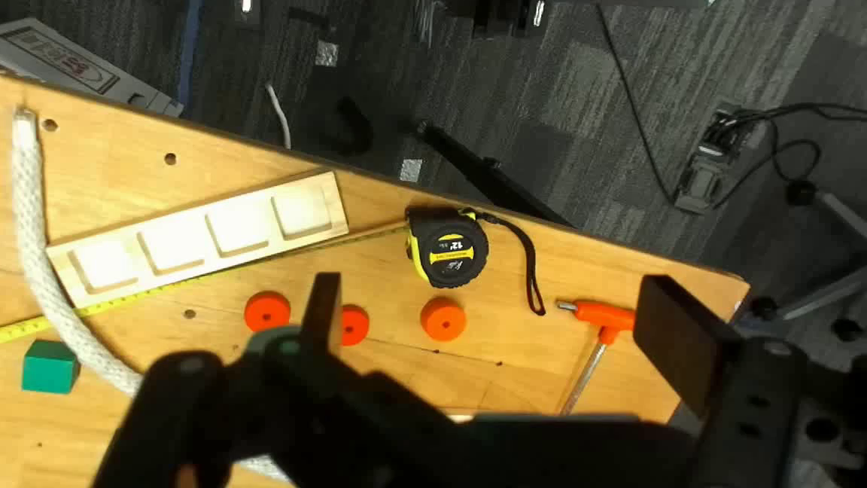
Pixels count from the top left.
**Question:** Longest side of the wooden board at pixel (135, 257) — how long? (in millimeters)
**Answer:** 217mm

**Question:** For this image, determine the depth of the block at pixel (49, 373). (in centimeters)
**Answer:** 42.7cm

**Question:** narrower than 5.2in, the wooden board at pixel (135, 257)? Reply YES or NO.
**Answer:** YES

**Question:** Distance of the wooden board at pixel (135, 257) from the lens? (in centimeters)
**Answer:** 41.7cm

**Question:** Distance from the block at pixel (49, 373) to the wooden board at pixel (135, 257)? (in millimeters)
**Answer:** 116mm

